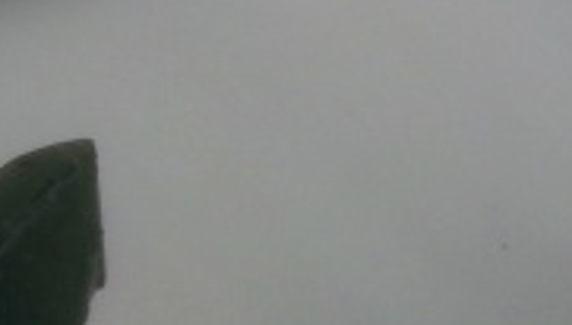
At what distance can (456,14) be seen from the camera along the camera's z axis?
30.9cm

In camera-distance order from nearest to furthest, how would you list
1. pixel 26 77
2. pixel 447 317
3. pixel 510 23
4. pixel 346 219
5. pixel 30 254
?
pixel 30 254, pixel 447 317, pixel 346 219, pixel 26 77, pixel 510 23

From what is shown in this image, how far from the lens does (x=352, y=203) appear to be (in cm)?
23.5

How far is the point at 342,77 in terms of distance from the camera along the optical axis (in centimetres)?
27.9

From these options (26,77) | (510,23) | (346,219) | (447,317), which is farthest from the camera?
(510,23)

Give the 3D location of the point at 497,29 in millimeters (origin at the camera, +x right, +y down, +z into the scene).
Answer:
(94, -59, 301)

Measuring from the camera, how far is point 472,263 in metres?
0.218

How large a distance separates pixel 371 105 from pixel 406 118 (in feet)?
0.049

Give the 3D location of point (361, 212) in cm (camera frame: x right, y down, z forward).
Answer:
(2.6, 1.7, 23.2)

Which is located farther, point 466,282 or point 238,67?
point 238,67

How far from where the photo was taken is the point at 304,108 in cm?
26.7

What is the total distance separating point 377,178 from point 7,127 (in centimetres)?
14.0

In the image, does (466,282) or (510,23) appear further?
(510,23)

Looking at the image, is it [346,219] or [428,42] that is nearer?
[346,219]

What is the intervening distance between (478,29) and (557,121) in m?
0.061

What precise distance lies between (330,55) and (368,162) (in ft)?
0.206

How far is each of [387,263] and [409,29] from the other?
0.408 ft

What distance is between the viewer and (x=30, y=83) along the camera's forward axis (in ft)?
0.910

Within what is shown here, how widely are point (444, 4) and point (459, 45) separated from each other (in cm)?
3.1

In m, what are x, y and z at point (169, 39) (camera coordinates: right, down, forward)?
(-0.050, -0.053, 0.296)

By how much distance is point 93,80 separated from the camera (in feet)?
0.913

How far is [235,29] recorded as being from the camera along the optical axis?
0.301 metres

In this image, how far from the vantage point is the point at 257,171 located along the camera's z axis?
24.5 centimetres
